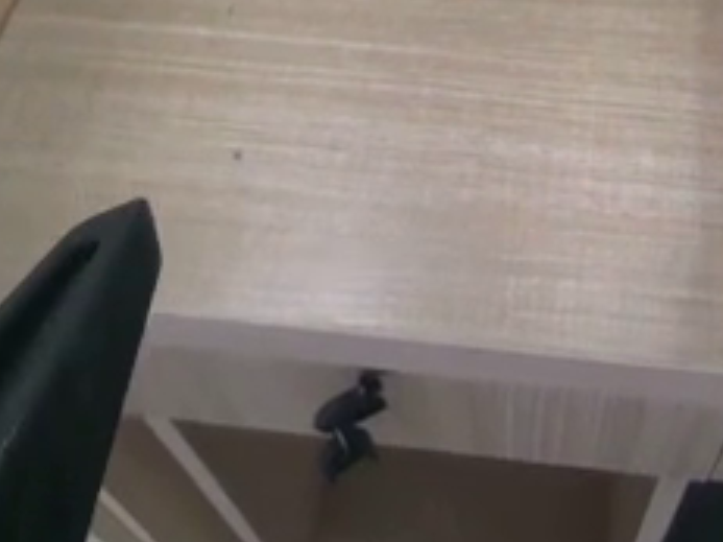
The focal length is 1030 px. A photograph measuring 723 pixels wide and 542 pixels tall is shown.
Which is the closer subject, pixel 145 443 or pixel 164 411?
pixel 164 411

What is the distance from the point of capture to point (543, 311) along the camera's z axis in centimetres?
32.4

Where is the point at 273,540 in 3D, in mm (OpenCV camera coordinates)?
(-64, 192, 730)

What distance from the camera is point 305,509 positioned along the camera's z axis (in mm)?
810

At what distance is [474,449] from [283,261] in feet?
0.47

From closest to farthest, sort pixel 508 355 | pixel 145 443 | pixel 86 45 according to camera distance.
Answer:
pixel 508 355 → pixel 86 45 → pixel 145 443

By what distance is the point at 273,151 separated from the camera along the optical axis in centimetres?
36.6

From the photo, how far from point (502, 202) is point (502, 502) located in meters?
0.54

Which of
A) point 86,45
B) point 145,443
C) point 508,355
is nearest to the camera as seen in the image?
point 508,355

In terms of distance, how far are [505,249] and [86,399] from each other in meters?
0.24

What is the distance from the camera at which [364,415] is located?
37.3cm

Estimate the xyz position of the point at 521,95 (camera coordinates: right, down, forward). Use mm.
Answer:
(58, -64, 369)

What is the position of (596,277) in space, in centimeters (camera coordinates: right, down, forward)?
(7.6, 0.2, 32.8)

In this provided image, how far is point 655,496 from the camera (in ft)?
1.63

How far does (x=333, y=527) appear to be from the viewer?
844mm

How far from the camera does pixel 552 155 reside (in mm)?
353

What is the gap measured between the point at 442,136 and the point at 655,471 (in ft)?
0.59

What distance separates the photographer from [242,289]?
1.112ft

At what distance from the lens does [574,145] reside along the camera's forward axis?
0.35 meters

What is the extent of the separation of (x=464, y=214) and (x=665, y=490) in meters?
0.22

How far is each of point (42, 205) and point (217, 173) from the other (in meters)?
0.06
